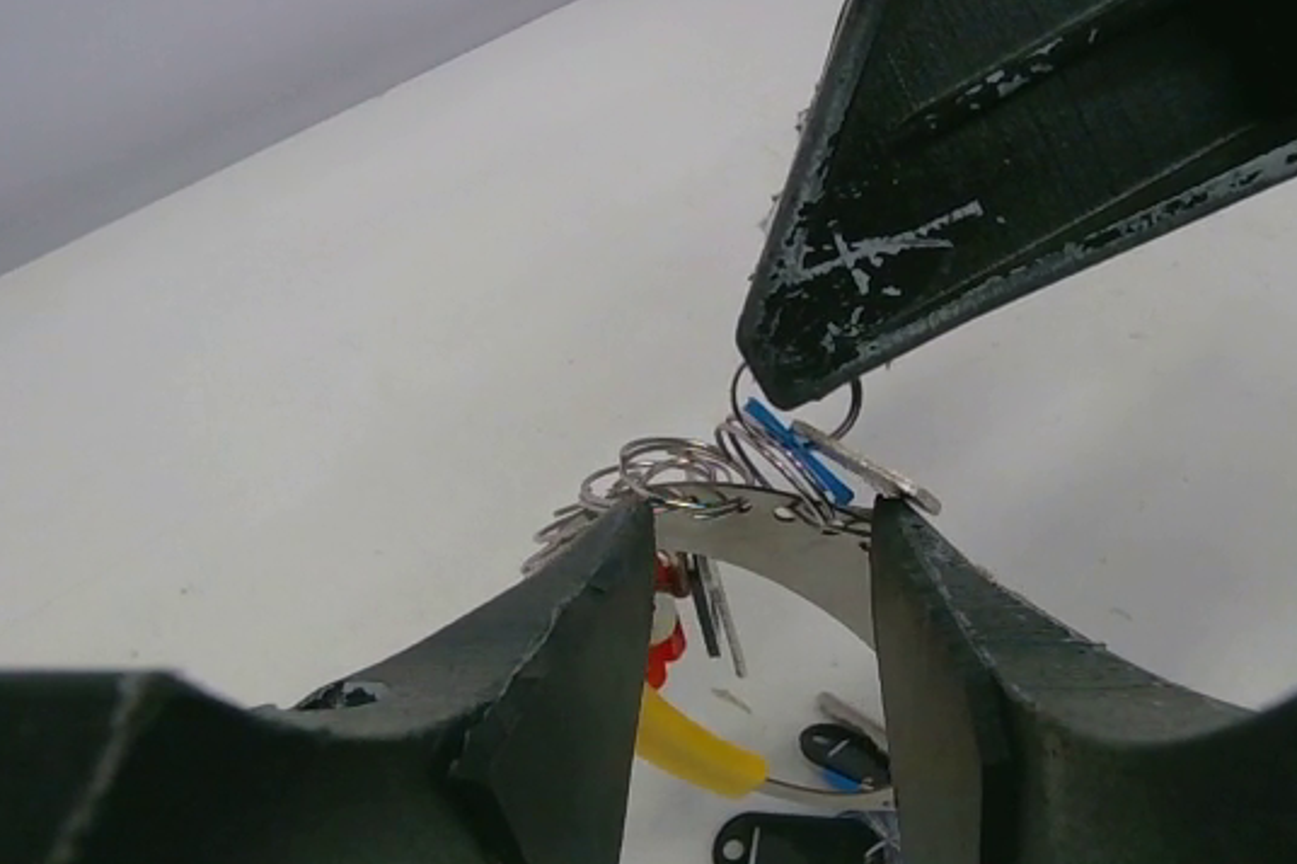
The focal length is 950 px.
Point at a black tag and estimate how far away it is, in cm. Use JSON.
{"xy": [821, 857], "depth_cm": 26.3}
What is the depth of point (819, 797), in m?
0.276
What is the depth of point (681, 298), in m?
0.430
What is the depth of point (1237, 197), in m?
0.111
